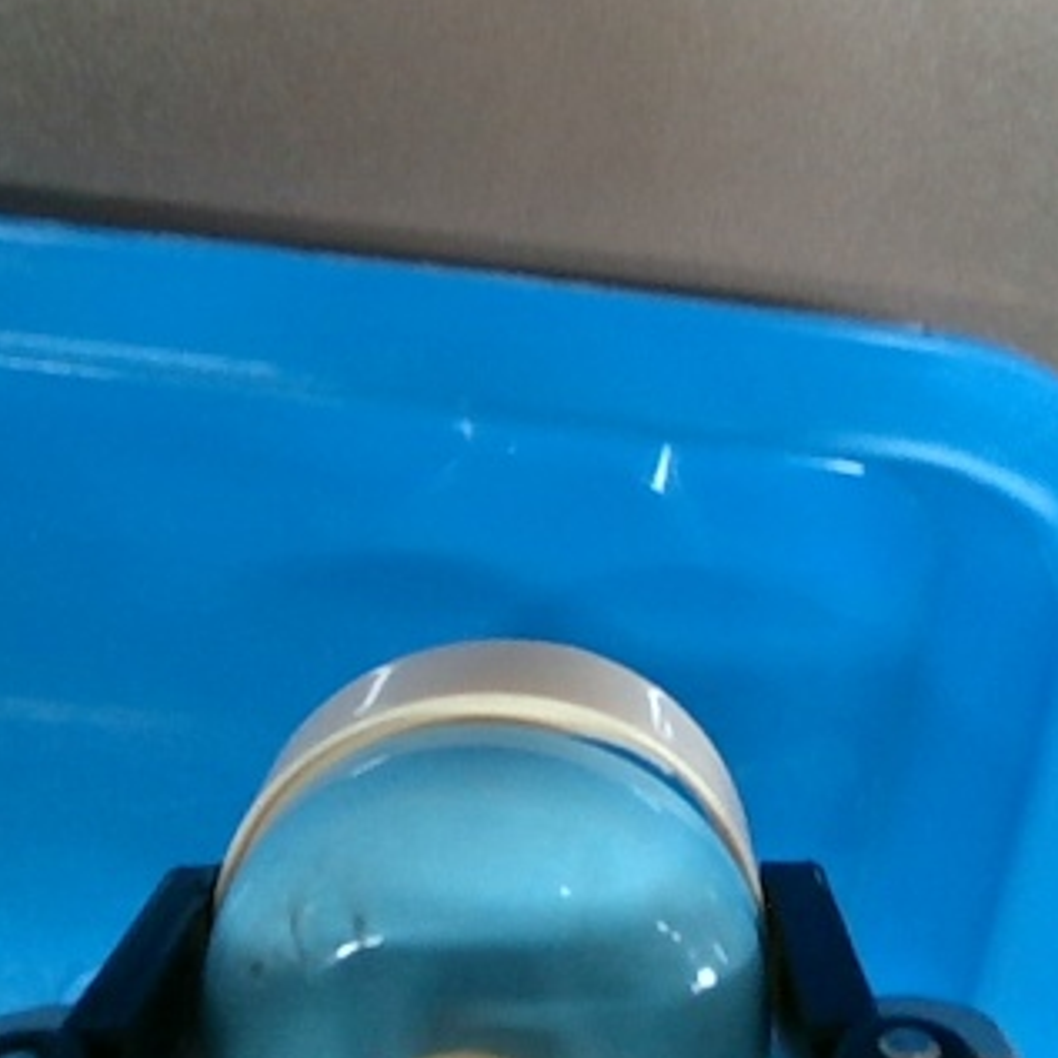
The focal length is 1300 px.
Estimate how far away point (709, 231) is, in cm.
16.6
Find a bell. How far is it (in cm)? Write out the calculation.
Location: (485, 926)
Endpoints: (208, 941), (765, 941)
Size in the image = 765 - 208 = 557 px
Physical size ≈ 5.4 cm
Distance from the camera = focal length × physical size / size in the image = 1300 × 5.4 / 557 = 12.6 cm
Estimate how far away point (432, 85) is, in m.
0.162
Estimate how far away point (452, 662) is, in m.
0.141
